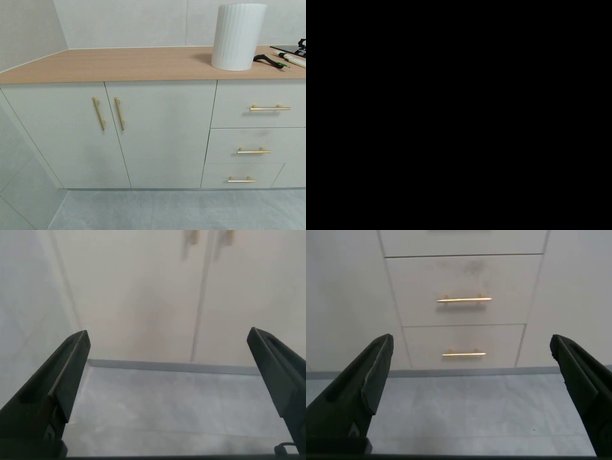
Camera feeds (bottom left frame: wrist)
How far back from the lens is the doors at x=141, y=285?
around 22.9 in
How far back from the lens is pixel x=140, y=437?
around 27.3 in
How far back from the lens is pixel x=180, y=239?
around 19.6 in
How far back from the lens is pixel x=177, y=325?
around 26.2 in
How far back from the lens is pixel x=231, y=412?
around 29.6 in
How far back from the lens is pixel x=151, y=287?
around 23.0 in
